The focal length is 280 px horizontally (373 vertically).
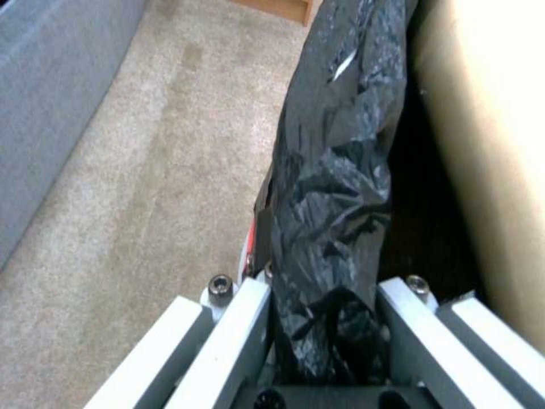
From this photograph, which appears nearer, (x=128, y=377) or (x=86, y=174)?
(x=128, y=377)

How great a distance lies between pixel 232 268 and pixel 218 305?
409 millimetres

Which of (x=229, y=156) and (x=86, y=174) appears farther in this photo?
(x=229, y=156)

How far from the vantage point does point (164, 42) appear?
2.329ft

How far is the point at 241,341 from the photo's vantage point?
7.1cm

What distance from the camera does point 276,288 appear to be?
0.082 metres

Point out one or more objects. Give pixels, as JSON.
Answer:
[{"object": "black liner", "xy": [335, 216]}]

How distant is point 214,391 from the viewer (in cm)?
6.0

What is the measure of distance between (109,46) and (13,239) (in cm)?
32.8

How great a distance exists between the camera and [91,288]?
0.429 m

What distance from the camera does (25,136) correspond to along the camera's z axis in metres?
0.401

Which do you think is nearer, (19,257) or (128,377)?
(128,377)

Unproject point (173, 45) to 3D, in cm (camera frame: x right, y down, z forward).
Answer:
(-25.3, -29.9, 71.2)

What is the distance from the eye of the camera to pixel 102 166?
1.707ft

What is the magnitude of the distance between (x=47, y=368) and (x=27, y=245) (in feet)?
0.499

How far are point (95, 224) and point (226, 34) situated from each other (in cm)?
52.2

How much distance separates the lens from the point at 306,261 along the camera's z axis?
0.076m

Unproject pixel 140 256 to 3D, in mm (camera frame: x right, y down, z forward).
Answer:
(-222, 70, 468)
